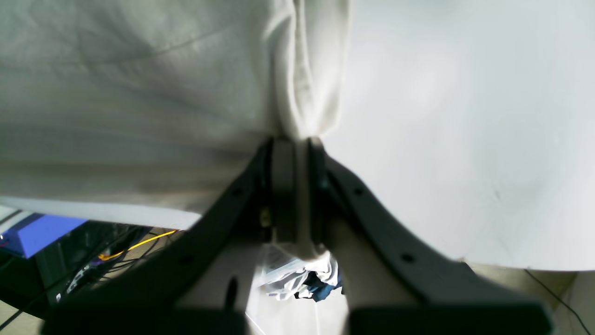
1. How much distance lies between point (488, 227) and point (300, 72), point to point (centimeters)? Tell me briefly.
The estimated distance from point (300, 72) to point (488, 227) is 12.8 centimetres.
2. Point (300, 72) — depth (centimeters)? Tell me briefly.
The distance from the camera to point (300, 72) is 11.0 centimetres.
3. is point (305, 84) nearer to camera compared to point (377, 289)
no
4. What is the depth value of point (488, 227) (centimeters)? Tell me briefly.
In camera coordinates, point (488, 227) has a depth of 13.7 centimetres.
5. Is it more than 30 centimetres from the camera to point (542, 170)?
no
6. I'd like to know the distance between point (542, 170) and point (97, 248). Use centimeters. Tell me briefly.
Measured point to point, point (542, 170) and point (97, 248) are 88.0 centimetres apart.
